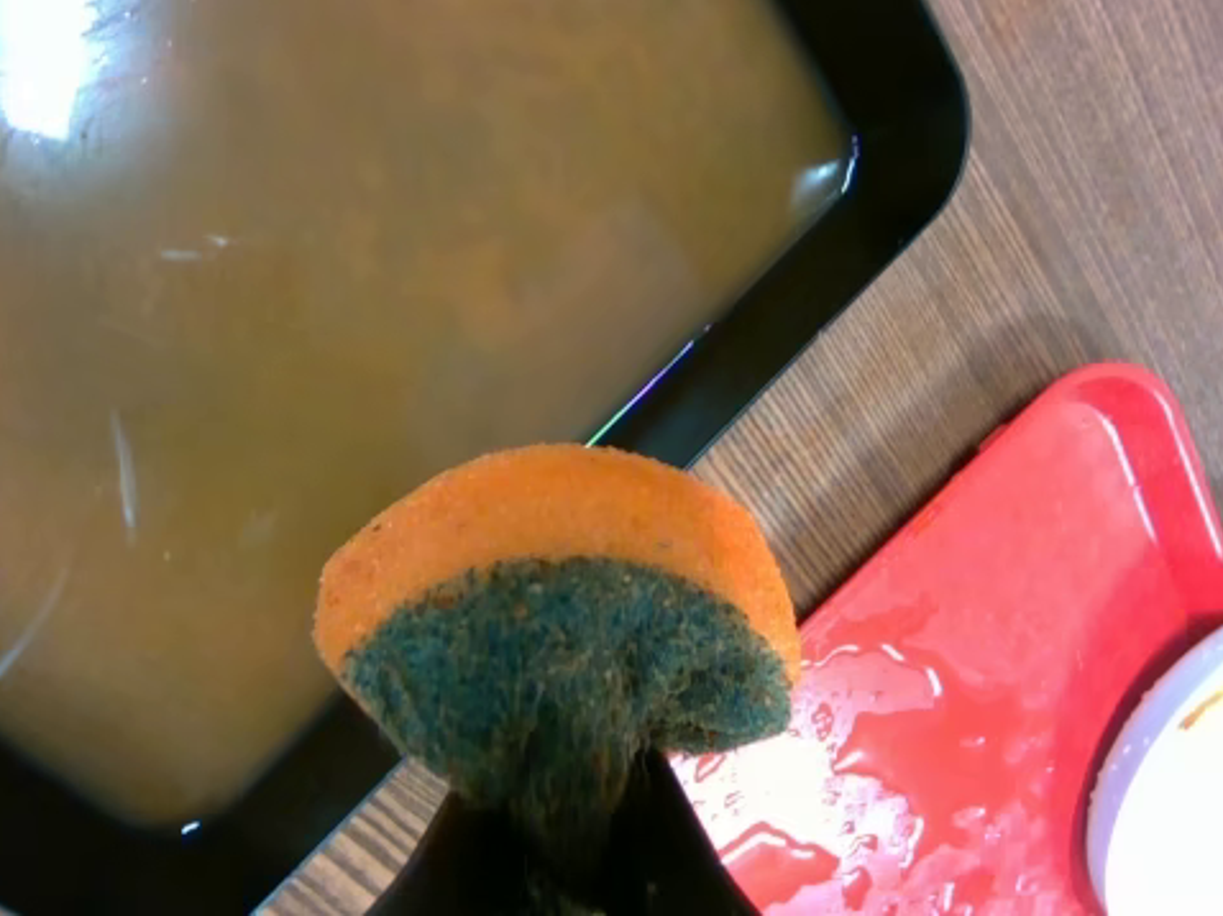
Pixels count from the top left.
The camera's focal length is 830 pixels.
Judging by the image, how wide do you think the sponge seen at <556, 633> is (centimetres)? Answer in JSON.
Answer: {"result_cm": 4.0}
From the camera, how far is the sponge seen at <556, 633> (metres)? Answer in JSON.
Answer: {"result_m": 0.070}
